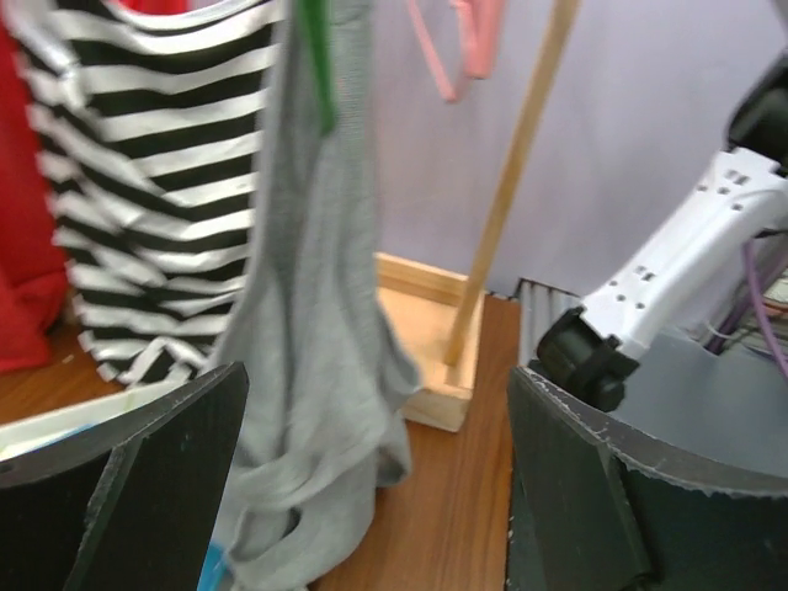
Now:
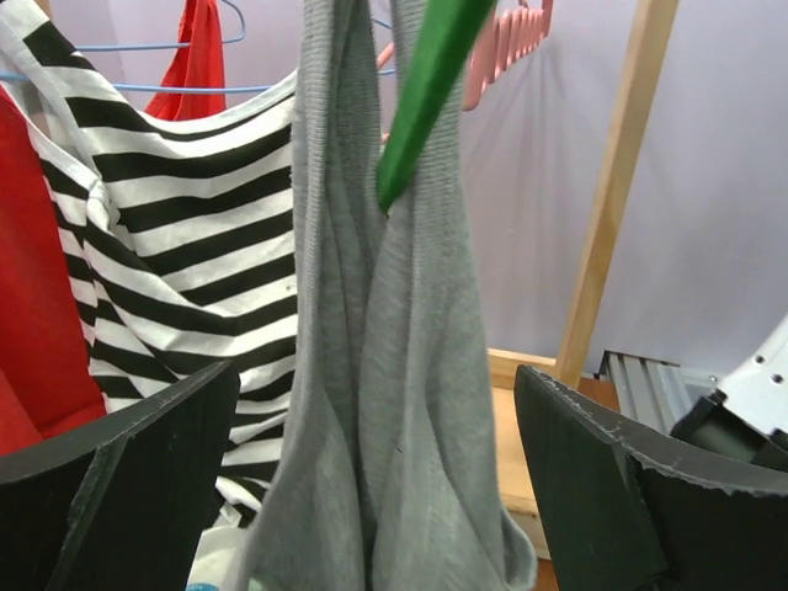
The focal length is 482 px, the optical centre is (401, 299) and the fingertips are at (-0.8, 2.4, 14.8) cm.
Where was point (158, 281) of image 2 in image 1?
[124, 165]
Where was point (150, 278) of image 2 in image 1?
[117, 162]
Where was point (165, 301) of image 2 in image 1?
[129, 184]
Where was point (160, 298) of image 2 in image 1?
[124, 181]
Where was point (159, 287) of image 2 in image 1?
[124, 170]
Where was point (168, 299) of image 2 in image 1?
[131, 183]
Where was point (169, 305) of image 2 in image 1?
[132, 189]
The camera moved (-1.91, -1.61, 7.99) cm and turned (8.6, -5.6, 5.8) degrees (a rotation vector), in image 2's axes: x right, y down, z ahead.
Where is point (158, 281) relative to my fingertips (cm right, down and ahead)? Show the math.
Same point in image 1: (124, 165)
Lens distortion: small
Without the rotation = (124, 165) rotated by (-8.6, 5.6, -5.8) degrees = (182, 269)
Parallax in x = 182 - 158 = 24 px
Pixels from centre = 182 - 401 = -219 px
Depth = (focal length · move right - pixels from centre · move ahead) / parallax = (482 · (-1.91) - (-219) · 7.99) / 24 = (-920.62 - (-1749.81)) / 24 = 829.19 / 24 = 34.5 cm
Right of the camera ≈ -17.6 cm
Down from the camera ≈ -1.3 cm
From the fingertips = (right, down, depth) - fingertips = (-17.6, -1.3, 34.5) - (-0.8, 2.4, 14.8) = (-16.8, -3.7, 19.7) cm
Would closing now pinch that exact spot? no
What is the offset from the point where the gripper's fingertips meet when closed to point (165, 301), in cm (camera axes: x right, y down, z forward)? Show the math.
Same point in image 1: (129, 184)
Lens distortion: small
Without the rotation = (129, 184) rotated by (-8.6, 5.6, -5.8) degrees = (187, 286)
Parallax in x = 187 - 165 = 22 px
Pixels from centre = 187 - 401 = -214 px
Depth = (focal length · move right - pixels from centre · move ahead) / parallax = (482 · (-1.91) - (-214) · 7.99) / 22 = (-920.62 - (-1709.86)) / 22 = 789.24 / 22 = 35.9 cm
Right of the camera ≈ -17.8 cm
Down from the camera ≈ 0.1 cm
From the fingertips = (right, down, depth) - fingertips = (-17.8, 0.1, 35.9) - (-0.8, 2.4, 14.8) = (-17.0, -2.3, 21.1) cm
Would closing now pinch that exact spot? no
